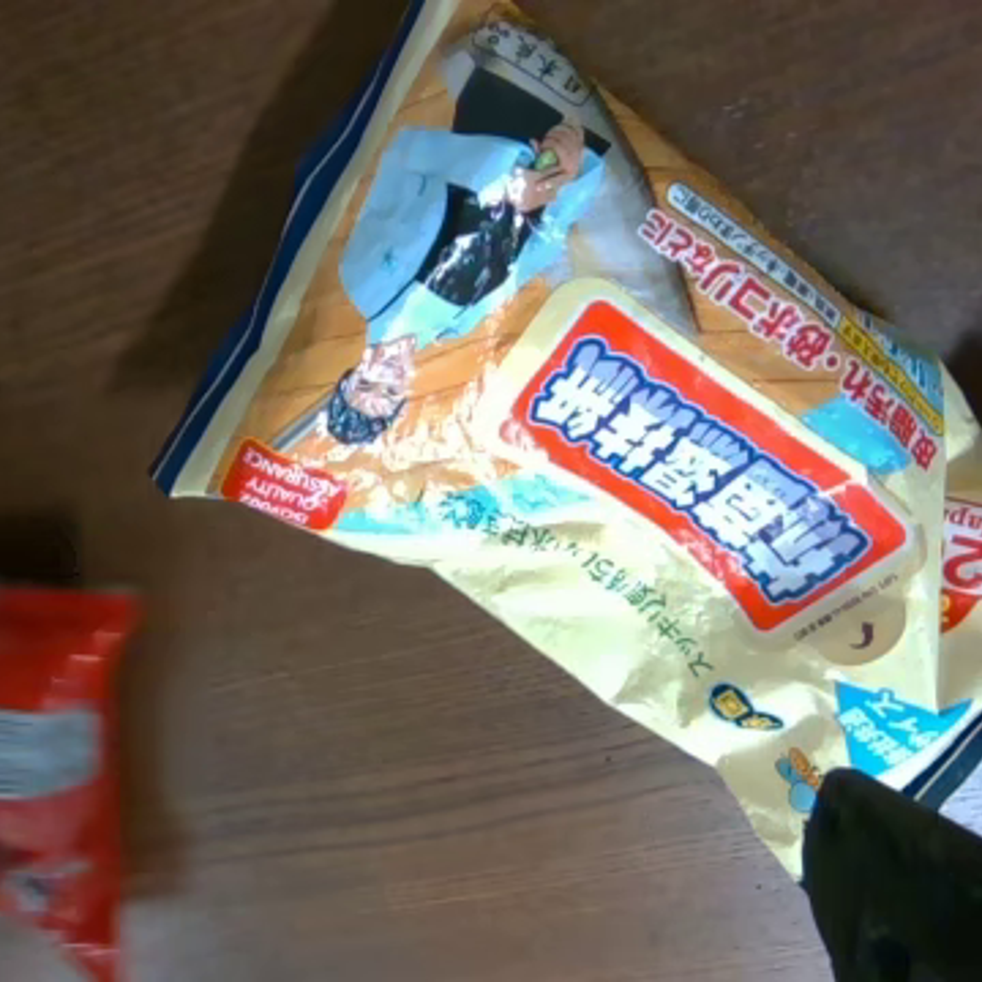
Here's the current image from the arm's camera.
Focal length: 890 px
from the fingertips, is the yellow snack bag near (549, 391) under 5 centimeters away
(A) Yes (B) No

(B) No

